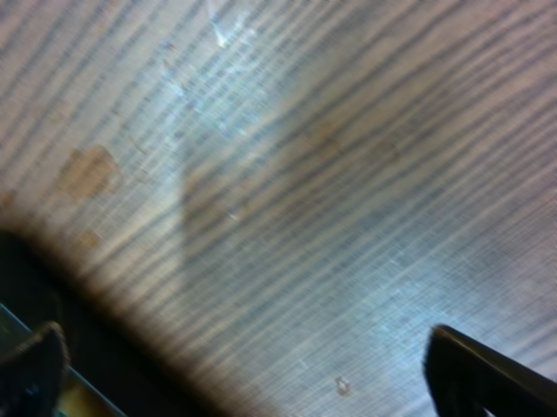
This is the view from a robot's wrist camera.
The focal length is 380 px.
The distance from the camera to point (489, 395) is 3.0 inches.
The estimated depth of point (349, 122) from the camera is 6.5 inches.
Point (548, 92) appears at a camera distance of 6.4 inches.
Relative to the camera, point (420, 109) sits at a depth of 6.5 inches.
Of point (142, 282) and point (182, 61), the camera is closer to point (182, 61).
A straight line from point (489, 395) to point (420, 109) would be 4.7 inches long.
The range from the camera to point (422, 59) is 6.2 inches.
